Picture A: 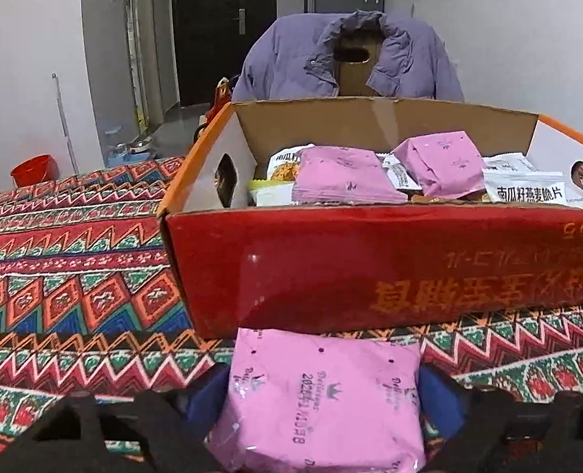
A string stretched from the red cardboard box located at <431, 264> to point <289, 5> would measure 452.8 centimeters.
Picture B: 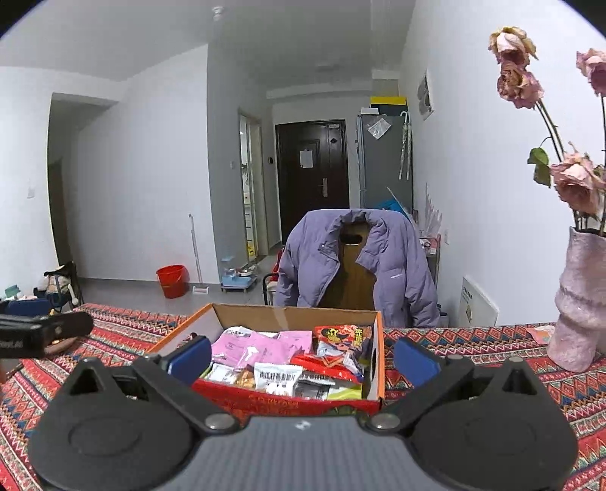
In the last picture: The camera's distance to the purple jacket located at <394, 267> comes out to 105.5 centimeters.
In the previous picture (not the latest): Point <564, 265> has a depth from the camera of 16.2 centimeters.
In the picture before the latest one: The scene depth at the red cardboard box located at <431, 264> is 15.9 centimeters.
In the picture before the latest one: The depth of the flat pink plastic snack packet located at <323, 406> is 12.1 centimeters.
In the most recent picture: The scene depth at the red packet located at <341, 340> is 43.6 centimeters.
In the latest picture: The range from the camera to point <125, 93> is 239.7 centimeters.
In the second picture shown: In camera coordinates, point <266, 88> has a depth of 379.2 centimeters.
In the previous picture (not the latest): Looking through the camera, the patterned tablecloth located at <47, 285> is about 23.0 centimeters away.
